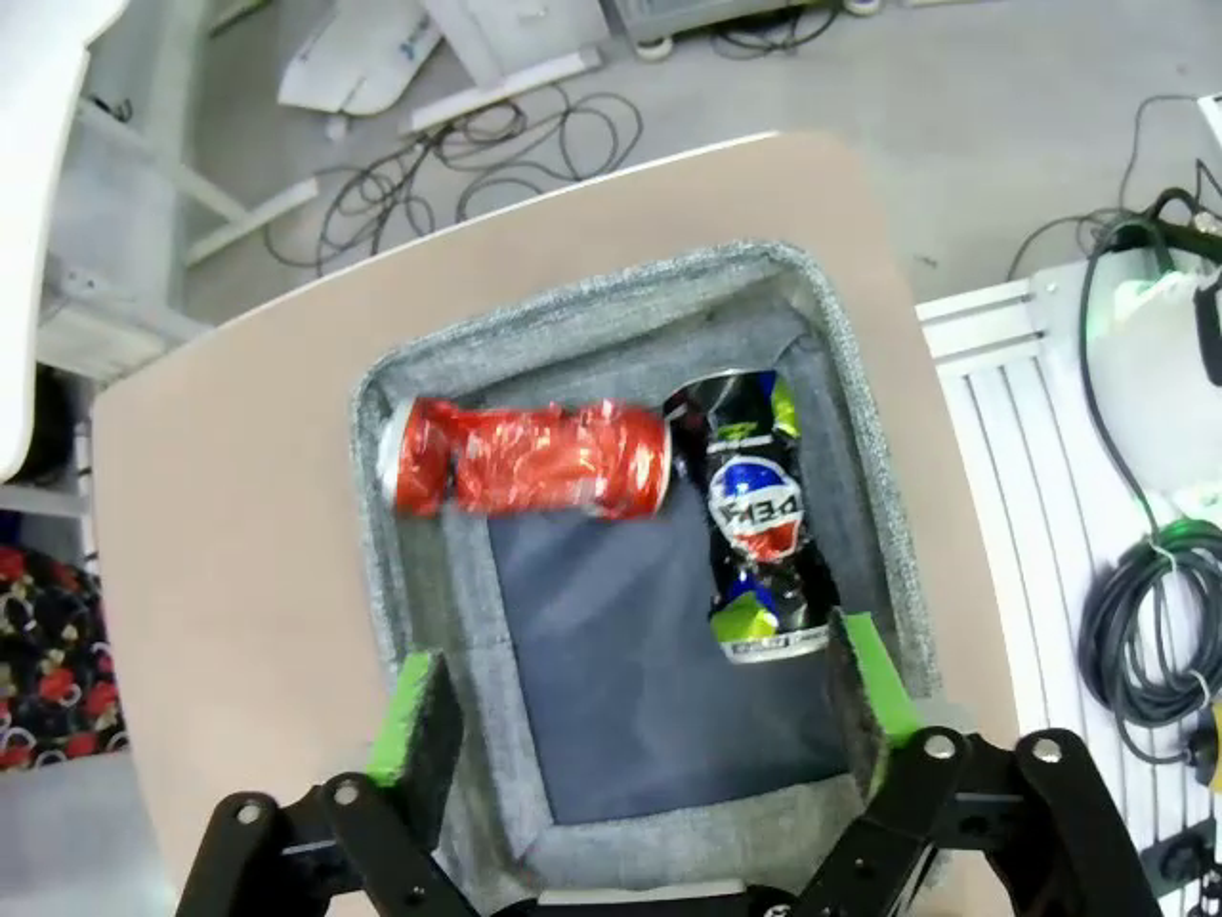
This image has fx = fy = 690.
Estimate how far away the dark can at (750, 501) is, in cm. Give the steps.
Actual size: about 12.7 cm
Edges: (722, 373), (785, 658)
Apparent size = sqrt((785 - 722)^2 + (658 - 373)^2) = 292 px
Depth = focal length * actual size / apparent size = 690 * 12.7 / 292 = 30.0 cm
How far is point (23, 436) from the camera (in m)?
0.508
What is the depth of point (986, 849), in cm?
8.9
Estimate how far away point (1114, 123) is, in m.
1.104
